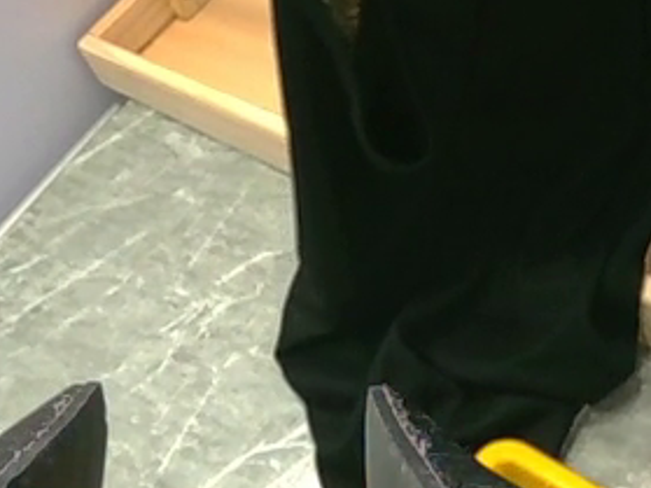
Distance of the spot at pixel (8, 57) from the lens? 0.796 metres
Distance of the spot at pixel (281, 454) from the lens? 0.587 metres
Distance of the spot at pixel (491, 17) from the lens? 0.462 metres
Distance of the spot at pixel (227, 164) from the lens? 0.759 metres
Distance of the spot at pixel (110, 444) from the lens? 0.630 metres
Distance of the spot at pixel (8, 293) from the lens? 0.753 metres
